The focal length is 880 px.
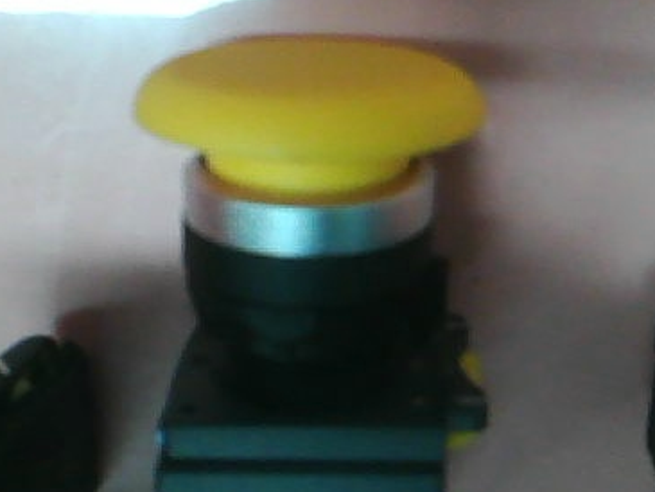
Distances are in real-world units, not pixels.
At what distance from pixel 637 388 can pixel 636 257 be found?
20mm

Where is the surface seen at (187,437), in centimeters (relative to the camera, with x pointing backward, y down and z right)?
(-10.1, 2.1, -1.5)

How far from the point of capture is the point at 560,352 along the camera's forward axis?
130 mm

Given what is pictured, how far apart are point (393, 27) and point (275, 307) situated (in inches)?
1.73

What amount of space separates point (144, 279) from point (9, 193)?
2.2 cm

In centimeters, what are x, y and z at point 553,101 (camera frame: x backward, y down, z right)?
(-11.9, -2.0, 3.1)

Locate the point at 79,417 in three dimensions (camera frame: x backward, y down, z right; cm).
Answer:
(-11.5, 2.1, -3.1)

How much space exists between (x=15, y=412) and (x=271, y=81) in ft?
0.146

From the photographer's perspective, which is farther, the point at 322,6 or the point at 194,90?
the point at 322,6

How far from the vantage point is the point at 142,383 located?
5.17 inches

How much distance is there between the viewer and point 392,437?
101 millimetres

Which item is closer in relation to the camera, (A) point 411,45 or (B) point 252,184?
(B) point 252,184

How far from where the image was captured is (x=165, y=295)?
12.7 cm

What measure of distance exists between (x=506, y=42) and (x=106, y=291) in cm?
6.6

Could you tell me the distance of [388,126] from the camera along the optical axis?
0.088 meters

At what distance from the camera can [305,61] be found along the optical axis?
96 mm

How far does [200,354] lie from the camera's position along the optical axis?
11.0 centimetres

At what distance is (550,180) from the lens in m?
0.122

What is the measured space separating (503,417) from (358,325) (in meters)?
0.046

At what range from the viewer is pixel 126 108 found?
11.9 centimetres

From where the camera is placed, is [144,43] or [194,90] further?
[144,43]
